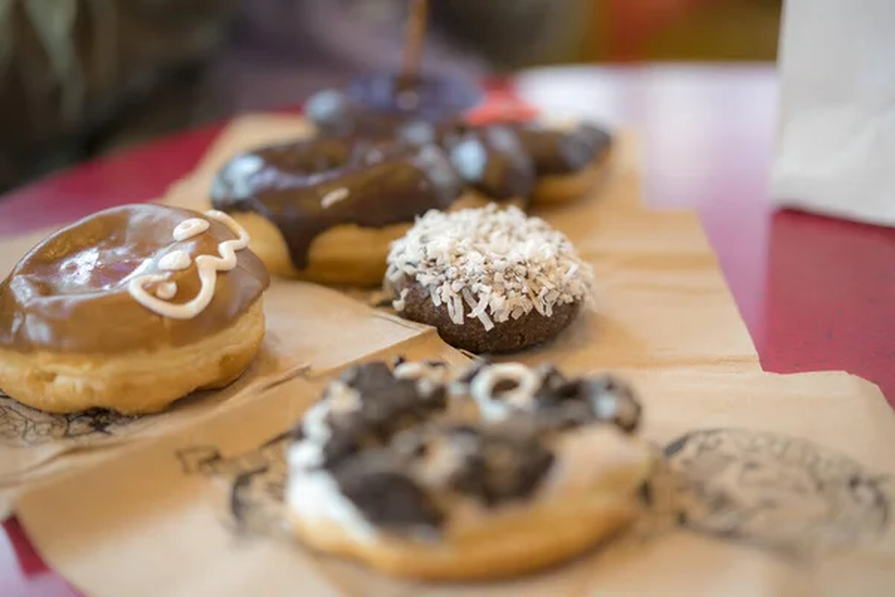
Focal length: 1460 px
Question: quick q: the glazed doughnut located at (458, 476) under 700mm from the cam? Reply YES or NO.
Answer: YES

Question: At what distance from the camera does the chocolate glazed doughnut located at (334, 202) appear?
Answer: 574mm

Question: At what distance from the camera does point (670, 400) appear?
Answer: 483mm

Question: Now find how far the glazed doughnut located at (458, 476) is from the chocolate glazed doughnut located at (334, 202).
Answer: 200mm

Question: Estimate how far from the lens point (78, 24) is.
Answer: 778mm

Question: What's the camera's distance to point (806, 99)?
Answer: 628mm

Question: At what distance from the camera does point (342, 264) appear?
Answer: 581mm

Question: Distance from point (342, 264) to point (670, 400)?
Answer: 158mm

